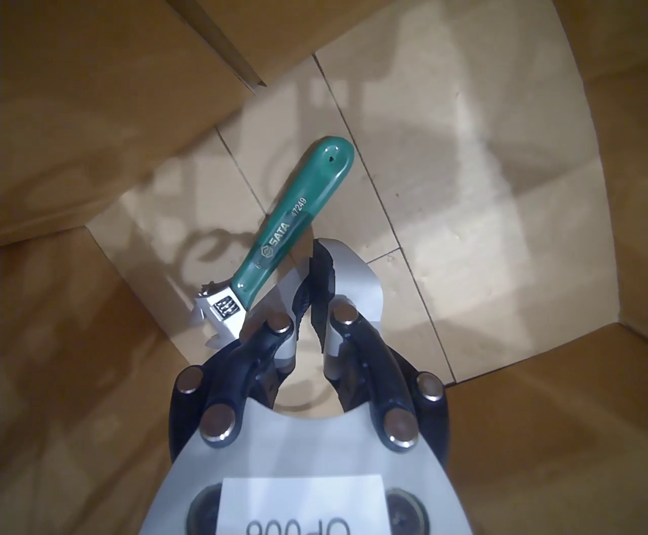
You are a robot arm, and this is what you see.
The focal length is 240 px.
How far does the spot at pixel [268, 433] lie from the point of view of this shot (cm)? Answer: 7.4 cm.
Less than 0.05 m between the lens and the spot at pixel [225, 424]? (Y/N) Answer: N
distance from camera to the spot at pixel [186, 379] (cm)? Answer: It's 9.2 cm away.
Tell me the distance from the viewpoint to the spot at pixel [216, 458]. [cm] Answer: I'd estimate 7.0 cm.
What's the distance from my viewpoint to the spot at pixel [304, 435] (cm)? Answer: Estimated at 7.4 cm.
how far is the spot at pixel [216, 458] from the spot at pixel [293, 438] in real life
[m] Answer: Around 0.023 m, point to point.
